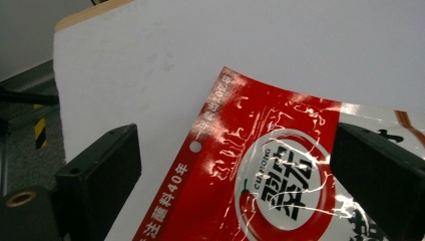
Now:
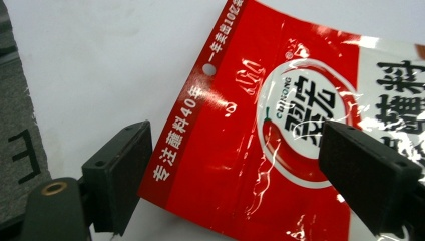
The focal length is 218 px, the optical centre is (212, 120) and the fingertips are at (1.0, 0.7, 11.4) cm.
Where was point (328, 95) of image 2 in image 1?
[305, 165]
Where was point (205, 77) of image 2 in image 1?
[192, 154]
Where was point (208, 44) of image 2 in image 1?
[197, 123]
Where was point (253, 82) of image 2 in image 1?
[234, 155]
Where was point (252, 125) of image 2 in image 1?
[230, 196]
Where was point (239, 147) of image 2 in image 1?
[217, 219]
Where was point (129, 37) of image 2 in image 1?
[141, 112]
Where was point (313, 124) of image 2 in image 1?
[288, 194]
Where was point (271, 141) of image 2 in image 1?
[246, 211]
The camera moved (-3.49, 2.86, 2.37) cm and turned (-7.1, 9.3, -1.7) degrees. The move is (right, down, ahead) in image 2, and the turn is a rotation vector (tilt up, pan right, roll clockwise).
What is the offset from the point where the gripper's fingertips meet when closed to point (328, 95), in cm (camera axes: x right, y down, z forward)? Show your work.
In image 1: (305, 165)
Lens distortion: small
Without the rotation = (305, 165) rotated by (7.1, -9.3, 1.7) degrees = (263, 138)
Disparity in x = 263 - 328 = -65 px
Pixels from centre = 263 - 212 = 51 px
Depth = (focal length * move right - pixels from centre * move ahead) / disparity = (218 * (-3.49) - 51 * 2.37) / (-65) = (-760.82 - 120.87) / (-65) = -881.69 / (-65) = 13.6 cm
Right of the camera = (x - centre x) * depth / focal length = (328 - 212) * 13.6 / 218 = 7.2 cm
Down from the camera = (y - centre y) * depth / focal length = (95 - 120) * 13.6 / 218 = -1.6 cm
Offset = (right, down, depth) - fingertips = (7.2, -1.6, 13.6) - (1.0, 0.7, 11.4) = (6.2, -2.3, 2.2) cm
If I closed now, would that point be between the fingertips? no
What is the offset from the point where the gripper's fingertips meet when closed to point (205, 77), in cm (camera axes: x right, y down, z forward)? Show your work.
In image 1: (192, 154)
Lens distortion: small
Without the rotation = (192, 154) rotated by (7.1, -9.3, 1.7) degrees = (155, 126)
Disparity in x = 155 - 205 = -50 px
Pixels from centre = 155 - 212 = -57 px
Depth = (focal length * move right - pixels from centre * move ahead) / disparity = (218 * (-3.49) - (-57) * 2.37) / (-50) = (-760.82 - (-135.09)) / (-50) = -625.73 / (-50) = 12.5 cm
Right of the camera = (x - centre x) * depth / focal length = (205 - 212) * 12.5 / 218 = -0.4 cm
Down from the camera = (y - centre y) * depth / focal length = (77 - 120) * 12.5 / 218 = -2.5 cm
Offset = (right, down, depth) - fingertips = (-0.4, -2.5, 12.5) - (1.0, 0.7, 11.4) = (-1.4, -3.2, 1.1) cm
If I closed now, would that point be between the fingertips? no
